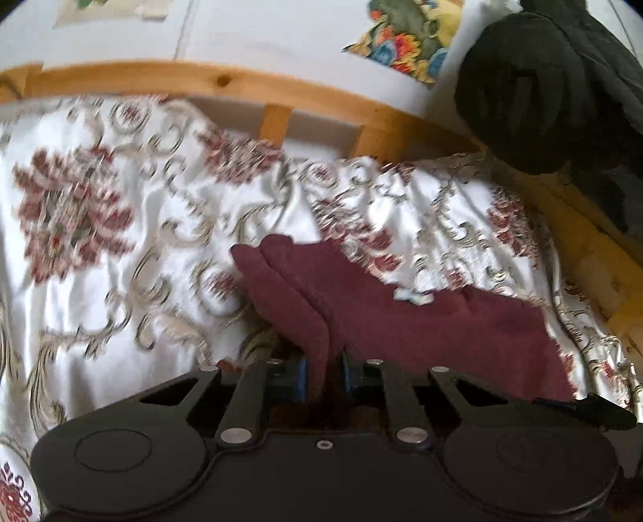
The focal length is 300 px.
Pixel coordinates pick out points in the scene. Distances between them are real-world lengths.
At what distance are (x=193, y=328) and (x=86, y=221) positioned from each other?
17.4 cm

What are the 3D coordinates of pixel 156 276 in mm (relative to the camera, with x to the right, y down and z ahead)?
(-158, -1, 252)

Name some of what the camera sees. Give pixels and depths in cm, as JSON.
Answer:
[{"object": "bedspread", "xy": [100, 209], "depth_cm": 25.8}, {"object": "wooden bed rail", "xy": [200, 82], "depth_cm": 38.6}, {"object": "maroon garment", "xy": [362, 305], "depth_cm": 30.6}]

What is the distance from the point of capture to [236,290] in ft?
0.925

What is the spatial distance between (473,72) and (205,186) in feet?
1.442

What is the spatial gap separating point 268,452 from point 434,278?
0.376 metres

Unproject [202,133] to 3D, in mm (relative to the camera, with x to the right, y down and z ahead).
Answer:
(-193, -227, 407)

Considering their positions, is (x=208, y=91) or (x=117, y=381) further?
(x=208, y=91)

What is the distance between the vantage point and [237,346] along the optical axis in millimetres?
244

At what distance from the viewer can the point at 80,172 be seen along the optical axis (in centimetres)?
24.0

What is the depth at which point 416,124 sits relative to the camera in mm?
546

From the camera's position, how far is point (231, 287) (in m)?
0.281

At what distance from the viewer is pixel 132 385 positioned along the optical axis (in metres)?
0.179

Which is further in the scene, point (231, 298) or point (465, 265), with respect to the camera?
point (465, 265)

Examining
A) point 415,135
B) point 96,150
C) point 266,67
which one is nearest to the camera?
point 96,150

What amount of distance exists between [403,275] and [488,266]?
0.514 ft

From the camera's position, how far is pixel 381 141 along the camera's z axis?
0.554 m

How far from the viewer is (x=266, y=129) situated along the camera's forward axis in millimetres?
477
